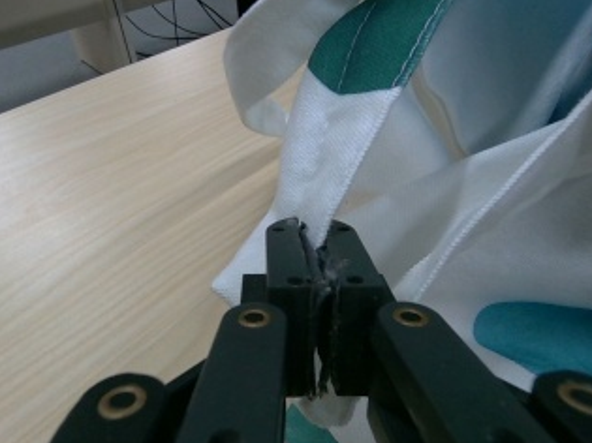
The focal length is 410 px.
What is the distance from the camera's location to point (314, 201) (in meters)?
0.114

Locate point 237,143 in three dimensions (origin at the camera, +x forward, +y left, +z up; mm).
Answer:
(358, 52, 69)

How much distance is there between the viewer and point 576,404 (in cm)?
5.5

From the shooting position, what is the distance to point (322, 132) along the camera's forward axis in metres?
0.116

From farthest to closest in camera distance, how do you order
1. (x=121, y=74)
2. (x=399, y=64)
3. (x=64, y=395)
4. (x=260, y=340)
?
1. (x=121, y=74)
2. (x=64, y=395)
3. (x=399, y=64)
4. (x=260, y=340)

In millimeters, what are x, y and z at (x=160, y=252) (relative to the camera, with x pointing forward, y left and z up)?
(267, 90, -21)

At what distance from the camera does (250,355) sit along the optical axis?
61 mm

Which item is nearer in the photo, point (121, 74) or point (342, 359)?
point (342, 359)

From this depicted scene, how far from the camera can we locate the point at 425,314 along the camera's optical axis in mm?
72

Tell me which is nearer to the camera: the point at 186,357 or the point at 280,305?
the point at 280,305

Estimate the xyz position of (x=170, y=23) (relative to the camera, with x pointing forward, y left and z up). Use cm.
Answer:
(198.3, 62.4, 98.0)

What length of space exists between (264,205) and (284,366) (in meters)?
0.242

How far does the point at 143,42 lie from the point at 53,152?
191.2cm

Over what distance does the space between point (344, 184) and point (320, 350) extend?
0.041 metres

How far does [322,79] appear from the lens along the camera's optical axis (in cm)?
11.7

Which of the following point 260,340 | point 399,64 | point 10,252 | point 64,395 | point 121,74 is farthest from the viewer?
point 121,74

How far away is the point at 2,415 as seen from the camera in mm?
190

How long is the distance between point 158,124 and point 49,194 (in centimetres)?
11.8

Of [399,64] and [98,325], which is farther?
[98,325]

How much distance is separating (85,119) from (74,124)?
0.041 feet

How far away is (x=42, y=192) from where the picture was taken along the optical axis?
30.9 centimetres

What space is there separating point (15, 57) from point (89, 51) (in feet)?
1.597

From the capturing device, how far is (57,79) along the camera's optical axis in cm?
183.2
